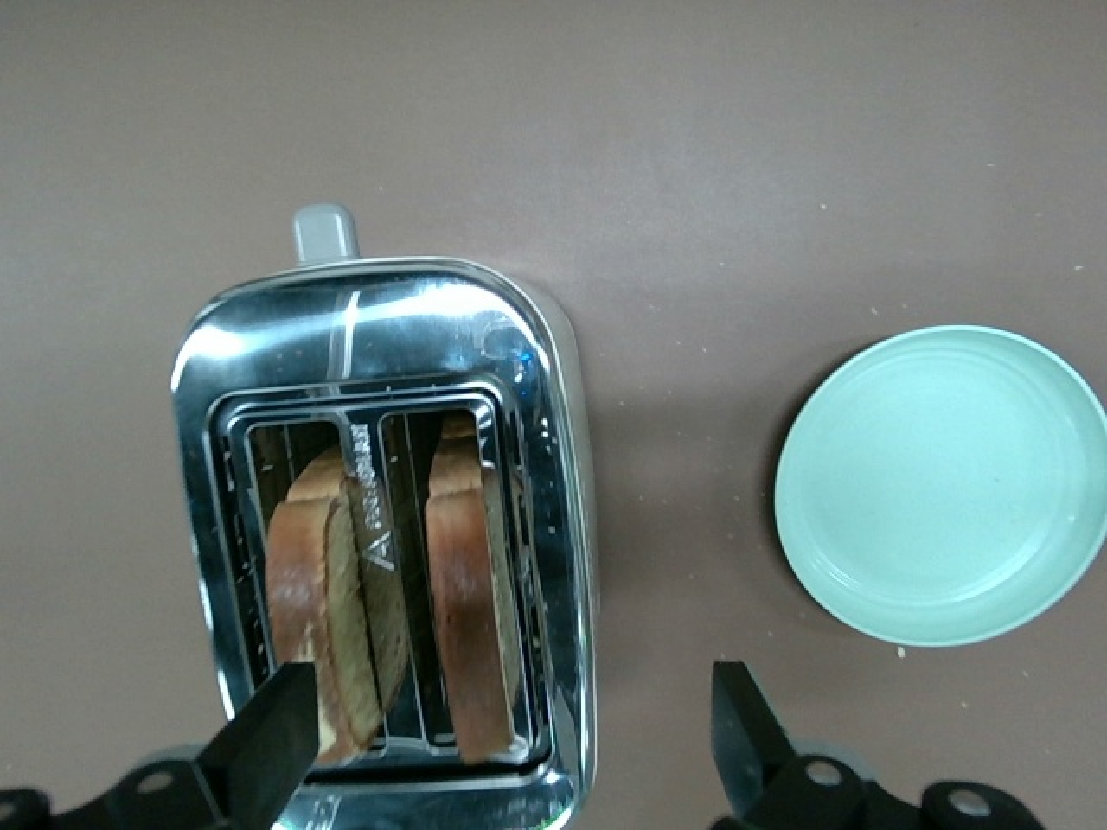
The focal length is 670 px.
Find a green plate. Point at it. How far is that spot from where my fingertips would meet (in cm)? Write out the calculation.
Where the fingertips would meet: pixel (517, 675), depth ≈ 16.4 cm
Green plate: pixel (943, 467), depth ≈ 41.4 cm
Forward = object depth − fingertip depth = 41.4 − 16.4 = 25.0 cm
Right of the fingertips ≈ 24.9 cm
Down from the fingertips ≈ -3.4 cm
Total distance = √(forward² + right² + down²) = √(25.0² + 24.9² + (-3.4)²) = 35.4 cm
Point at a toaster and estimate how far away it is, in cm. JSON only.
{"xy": [348, 353], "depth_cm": 24.2}
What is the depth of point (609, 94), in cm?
39.7
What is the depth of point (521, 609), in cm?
25.7
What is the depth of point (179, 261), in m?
0.43
